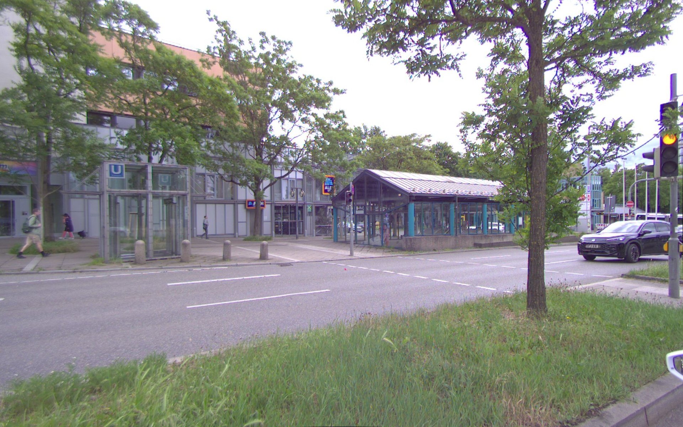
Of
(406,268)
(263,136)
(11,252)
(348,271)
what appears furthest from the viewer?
(263,136)

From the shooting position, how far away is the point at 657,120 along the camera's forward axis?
12.5ft

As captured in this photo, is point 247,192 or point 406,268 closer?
point 406,268

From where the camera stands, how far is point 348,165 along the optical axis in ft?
89.8

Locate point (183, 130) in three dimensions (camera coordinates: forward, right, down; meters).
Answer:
(15.95, -7.32, -3.73)

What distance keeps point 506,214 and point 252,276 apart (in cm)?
702

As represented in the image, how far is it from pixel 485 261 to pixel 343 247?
8.19 metres

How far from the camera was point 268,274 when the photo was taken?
32.3 ft

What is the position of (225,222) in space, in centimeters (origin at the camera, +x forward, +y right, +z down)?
(2902, -983, 48)

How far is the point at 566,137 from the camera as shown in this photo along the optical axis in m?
4.86

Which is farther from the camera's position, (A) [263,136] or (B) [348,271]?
(A) [263,136]

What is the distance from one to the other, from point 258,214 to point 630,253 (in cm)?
2589

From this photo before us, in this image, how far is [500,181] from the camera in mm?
5160

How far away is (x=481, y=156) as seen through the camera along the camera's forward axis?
4827 mm

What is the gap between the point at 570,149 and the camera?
4.84m

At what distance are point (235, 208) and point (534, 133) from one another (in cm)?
2763

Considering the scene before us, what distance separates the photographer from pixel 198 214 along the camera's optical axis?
91.0 ft

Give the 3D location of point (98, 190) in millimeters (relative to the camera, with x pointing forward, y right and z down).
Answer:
(12757, -8943, -877)

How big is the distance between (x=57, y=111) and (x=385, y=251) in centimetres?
1509

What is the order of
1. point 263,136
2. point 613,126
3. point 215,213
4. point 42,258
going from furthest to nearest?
point 215,213 > point 263,136 > point 42,258 > point 613,126

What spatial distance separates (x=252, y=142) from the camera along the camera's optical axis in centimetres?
2478

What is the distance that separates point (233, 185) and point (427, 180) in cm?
1624
